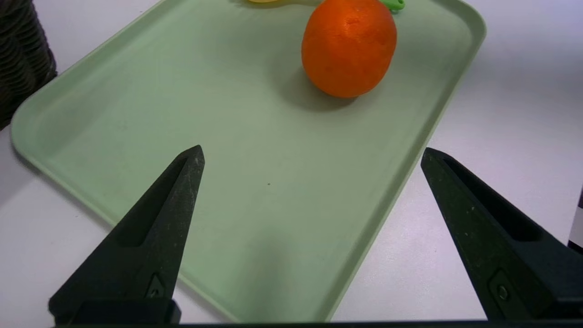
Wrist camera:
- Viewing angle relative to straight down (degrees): 23
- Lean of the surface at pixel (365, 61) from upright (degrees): 29
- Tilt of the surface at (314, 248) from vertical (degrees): 90
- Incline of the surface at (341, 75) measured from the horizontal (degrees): 78
